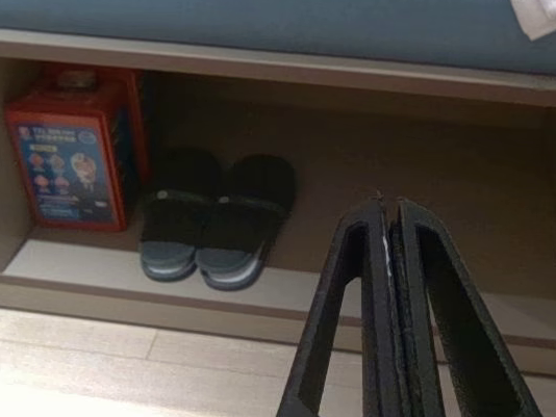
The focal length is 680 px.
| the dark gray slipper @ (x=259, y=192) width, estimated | 0.099 metres |
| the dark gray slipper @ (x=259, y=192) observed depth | 1.024 metres |
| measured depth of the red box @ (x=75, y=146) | 0.903 metres |
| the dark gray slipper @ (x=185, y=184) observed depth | 1.028 metres |
